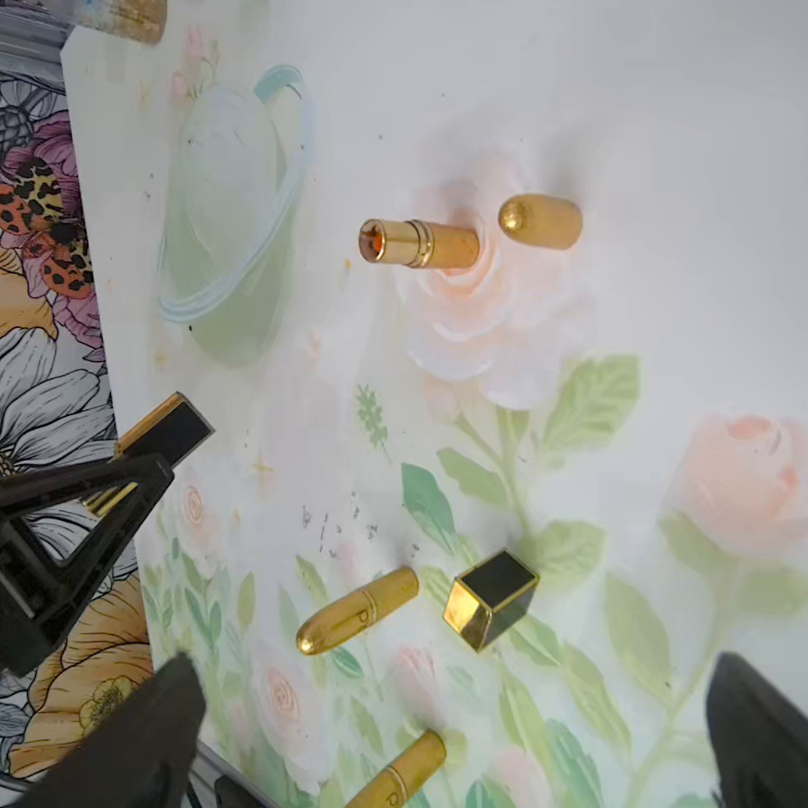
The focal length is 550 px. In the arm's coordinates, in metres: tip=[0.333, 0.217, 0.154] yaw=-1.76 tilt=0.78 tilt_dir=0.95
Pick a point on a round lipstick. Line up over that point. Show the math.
Round lipstick: pixel (419, 245)
Spot straight below the gripper: (719, 463)
Gap right in the image ≈ -0.113 m
Gap up in the image ≈ 0.073 m
Image right, in the arm's axes = (cos(yaw), sin(yaw)) = (cos(-1.76), sin(-1.76)) = (-0.188, -0.982)
Image up, in the arm's axes = (-sin(yaw), cos(yaw)) = (0.982, -0.188)
Move = gap right × image right + gap up × image up = -0.113 × (-0.188, -0.982) + 0.073 × (0.982, -0.188) = (0.093, 0.097) m
New position = tip + move = (0.333, 0.217) + (0.093, 0.097) = (0.426, 0.314) m
Distance to move = √(0.093² + 0.097²) = 0.134 m
Lined up to begin with (within 0.02 m)? 0.134 ≥ 0.02, so no
